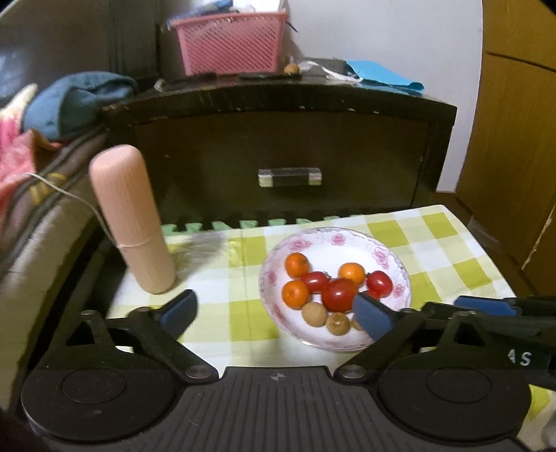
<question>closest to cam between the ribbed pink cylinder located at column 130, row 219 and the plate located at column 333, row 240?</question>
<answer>It looks like the ribbed pink cylinder is nearer.</answer>
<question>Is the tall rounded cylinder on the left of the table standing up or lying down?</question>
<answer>Standing upright</answer>
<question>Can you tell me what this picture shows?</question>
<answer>A black gripper reaches over a checked tabletop holding a plate of red, orange and brown rounded items and a tall pinkish cylinder, with dark furniture behind.</answer>
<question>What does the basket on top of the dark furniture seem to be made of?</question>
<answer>Pink plastic</answer>
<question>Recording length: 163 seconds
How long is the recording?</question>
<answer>The recording is 163 seconds long.</answer>
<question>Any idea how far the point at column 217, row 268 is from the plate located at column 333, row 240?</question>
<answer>Roughly 0.164 m.</answer>
